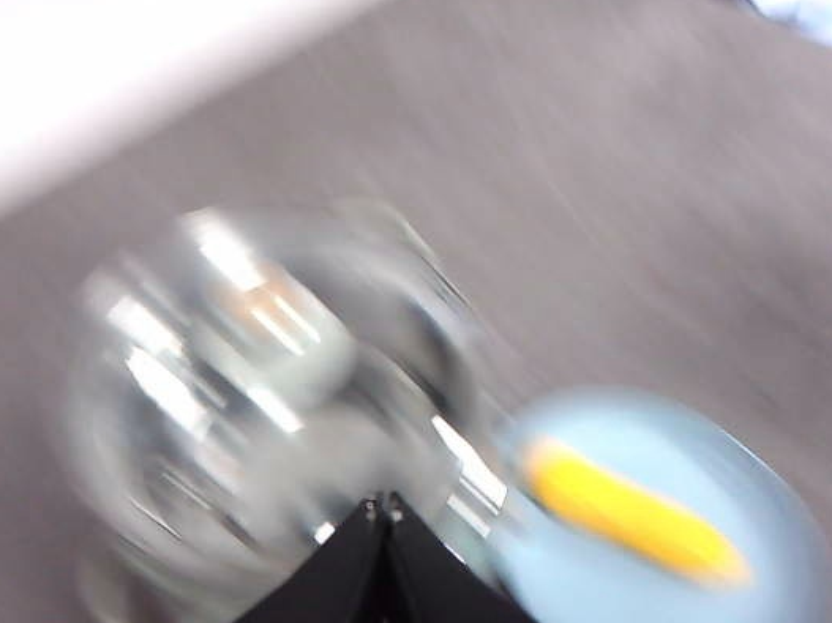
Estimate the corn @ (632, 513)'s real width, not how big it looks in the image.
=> 4.3 cm.
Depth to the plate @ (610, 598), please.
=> 45.3 cm.
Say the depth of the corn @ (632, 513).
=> 46.3 cm.
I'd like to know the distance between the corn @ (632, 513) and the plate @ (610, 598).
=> 5.5 cm.
